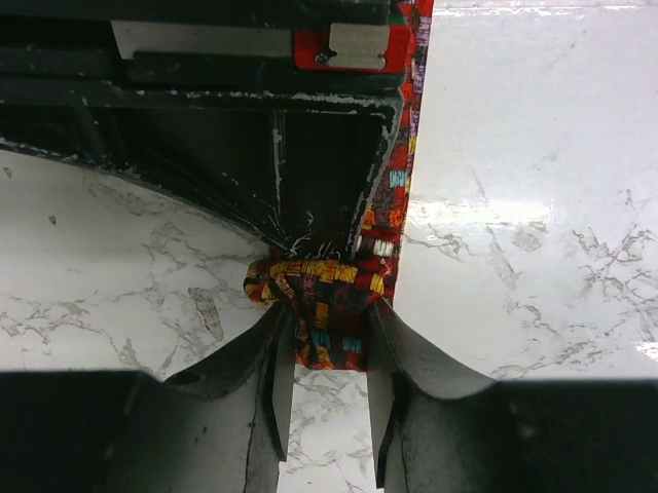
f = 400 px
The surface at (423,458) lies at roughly 5.9 centimetres from the camera.
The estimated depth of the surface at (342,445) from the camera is 19.5 centimetres.
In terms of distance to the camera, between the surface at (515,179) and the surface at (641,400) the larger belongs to the surface at (515,179).
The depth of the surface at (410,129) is 13.0 centimetres.
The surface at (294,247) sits 12.3 centimetres from the camera.
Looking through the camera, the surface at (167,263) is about 16.5 centimetres away.
